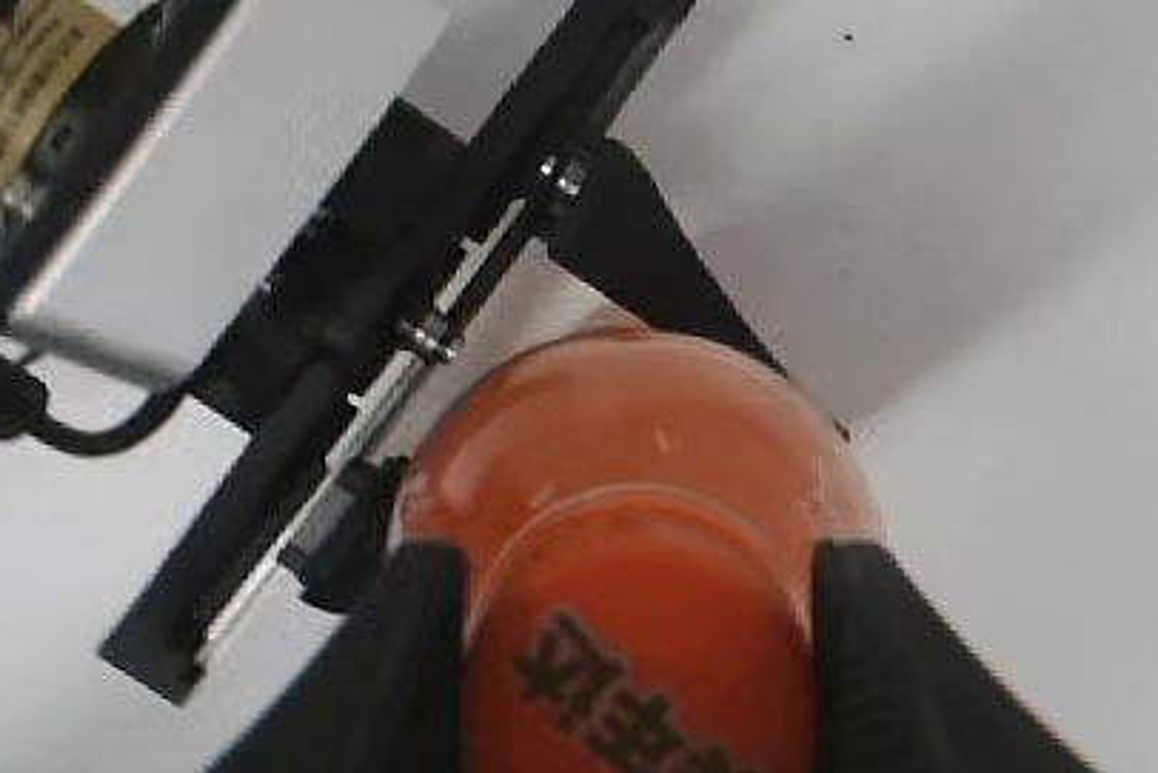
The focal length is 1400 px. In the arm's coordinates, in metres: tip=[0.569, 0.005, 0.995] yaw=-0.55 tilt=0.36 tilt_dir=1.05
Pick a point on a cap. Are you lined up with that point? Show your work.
Cap: pixel (643, 728)
Going straight down, the gripper lands at: (644, 651)
Error right in the image: about -0.001 m
Error up in the image: about -0.002 m
Image right, in the arm's axes = (cos(yaw), sin(yaw)) = (cos(-0.55), sin(-0.55)) = (0.853, -0.523)
Image up, in the arm's axes = (-sin(yaw), cos(yaw)) = (0.523, 0.853)
Move = error right * image right + error up * image up = -0.001 * (0.853, -0.523) + (-0.002) * (0.523, 0.853) = (-0.002, -0.001) m
Target = tip + move = (0.569, 0.005) + (-0.002, -0.001) = (0.567, 0.004) m
Distance to move = sqrt((-0.002)^2 + (-0.001)^2) = 0.002 m
Lined up (within 0.02 m)? 0.002 < 0.02, so yes
